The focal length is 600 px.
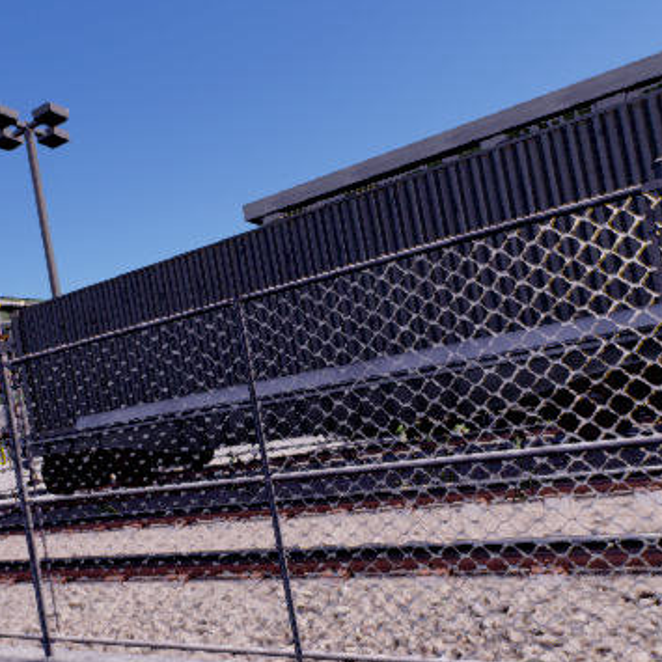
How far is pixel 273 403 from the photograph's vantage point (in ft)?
29.9

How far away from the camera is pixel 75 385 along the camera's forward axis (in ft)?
36.0

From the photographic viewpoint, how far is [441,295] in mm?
8500

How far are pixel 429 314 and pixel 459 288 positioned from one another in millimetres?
512

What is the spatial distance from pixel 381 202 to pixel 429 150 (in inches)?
711

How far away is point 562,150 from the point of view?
316 inches

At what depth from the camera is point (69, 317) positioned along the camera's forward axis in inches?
433

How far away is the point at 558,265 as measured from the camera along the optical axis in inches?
315

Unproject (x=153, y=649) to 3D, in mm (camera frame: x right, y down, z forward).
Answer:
(-1210, 2170, 3750)

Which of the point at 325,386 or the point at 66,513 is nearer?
the point at 325,386

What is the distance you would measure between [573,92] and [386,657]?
81.1 feet

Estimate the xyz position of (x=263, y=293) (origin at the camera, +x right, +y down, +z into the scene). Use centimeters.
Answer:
(-40, -20, 333)

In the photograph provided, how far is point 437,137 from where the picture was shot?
2569cm

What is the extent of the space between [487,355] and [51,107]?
513 inches

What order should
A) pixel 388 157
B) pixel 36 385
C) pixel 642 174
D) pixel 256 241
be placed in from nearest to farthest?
1. pixel 642 174
2. pixel 256 241
3. pixel 36 385
4. pixel 388 157

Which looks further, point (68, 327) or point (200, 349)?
point (68, 327)

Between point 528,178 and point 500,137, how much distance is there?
18.5 meters

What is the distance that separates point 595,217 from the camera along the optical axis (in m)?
7.87

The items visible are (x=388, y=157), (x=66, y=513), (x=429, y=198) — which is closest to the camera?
(x=429, y=198)

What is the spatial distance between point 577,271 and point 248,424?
16.6 ft

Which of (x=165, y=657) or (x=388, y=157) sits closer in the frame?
(x=165, y=657)

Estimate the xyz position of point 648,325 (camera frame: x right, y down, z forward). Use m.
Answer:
(3.53, -0.01, 7.44)

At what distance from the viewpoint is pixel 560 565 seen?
3.88m
